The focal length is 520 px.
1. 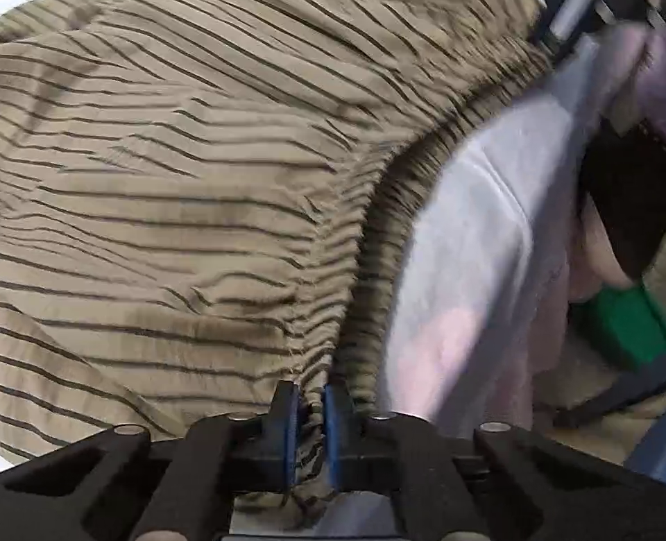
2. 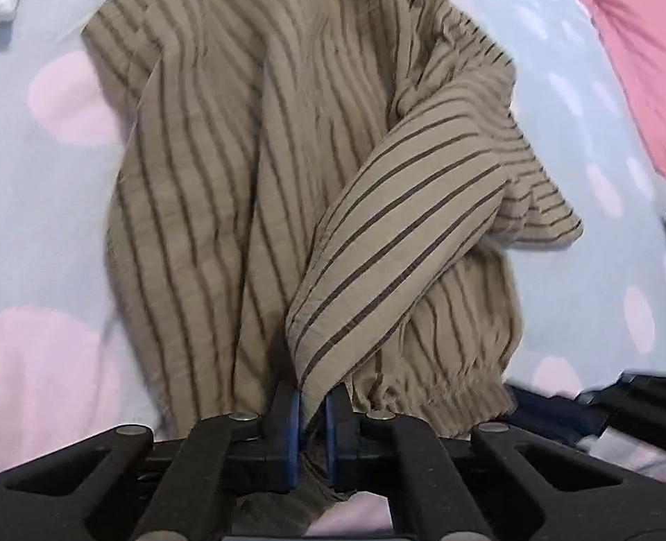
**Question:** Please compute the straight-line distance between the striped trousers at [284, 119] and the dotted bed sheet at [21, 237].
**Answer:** 4.9 inches

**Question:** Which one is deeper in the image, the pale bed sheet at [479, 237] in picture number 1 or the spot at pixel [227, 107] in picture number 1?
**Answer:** the spot at pixel [227, 107] in picture number 1

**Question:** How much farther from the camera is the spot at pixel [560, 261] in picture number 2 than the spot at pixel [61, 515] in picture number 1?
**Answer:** 12.6 inches

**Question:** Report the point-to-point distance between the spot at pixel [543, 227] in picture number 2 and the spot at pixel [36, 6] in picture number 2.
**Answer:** 13.9 inches

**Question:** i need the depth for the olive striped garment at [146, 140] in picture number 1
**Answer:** 9.2 inches

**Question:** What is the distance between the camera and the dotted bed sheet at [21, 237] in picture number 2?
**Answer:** 7.0 inches

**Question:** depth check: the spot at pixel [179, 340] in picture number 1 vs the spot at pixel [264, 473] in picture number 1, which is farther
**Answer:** the spot at pixel [179, 340] in picture number 1

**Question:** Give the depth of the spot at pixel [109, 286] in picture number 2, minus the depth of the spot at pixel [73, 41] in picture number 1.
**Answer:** -3.4 inches

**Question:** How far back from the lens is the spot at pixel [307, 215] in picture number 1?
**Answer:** 7.7 inches

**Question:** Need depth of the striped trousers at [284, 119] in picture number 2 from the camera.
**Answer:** 8.8 inches

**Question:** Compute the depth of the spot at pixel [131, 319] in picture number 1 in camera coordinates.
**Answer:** 6.6 inches

